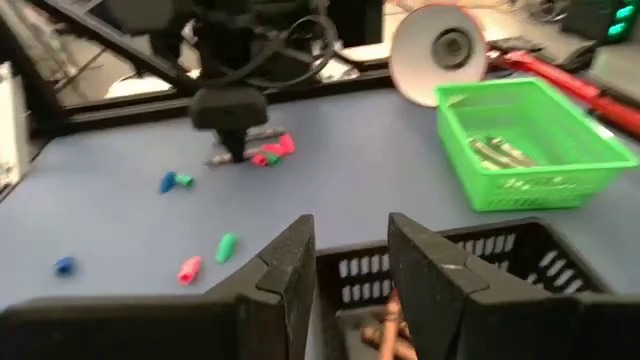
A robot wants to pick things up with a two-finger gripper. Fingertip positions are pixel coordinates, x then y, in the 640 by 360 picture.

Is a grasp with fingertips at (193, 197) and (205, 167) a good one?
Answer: No

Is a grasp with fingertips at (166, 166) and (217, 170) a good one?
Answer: No

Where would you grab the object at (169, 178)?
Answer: [[153, 180], [205, 185]]

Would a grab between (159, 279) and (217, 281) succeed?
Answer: Yes

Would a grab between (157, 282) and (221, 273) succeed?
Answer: Yes

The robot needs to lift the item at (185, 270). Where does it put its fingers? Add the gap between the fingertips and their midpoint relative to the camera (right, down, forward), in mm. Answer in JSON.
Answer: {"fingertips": [[173, 272], [210, 272]], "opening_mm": 32, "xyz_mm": [-102, 74, 264]}

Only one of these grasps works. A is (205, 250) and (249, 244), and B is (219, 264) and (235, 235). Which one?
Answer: A

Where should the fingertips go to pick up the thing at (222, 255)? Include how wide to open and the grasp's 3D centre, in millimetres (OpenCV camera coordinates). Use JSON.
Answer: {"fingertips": [[211, 247], [242, 254]], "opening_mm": 31, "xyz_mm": [-78, 60, 277]}

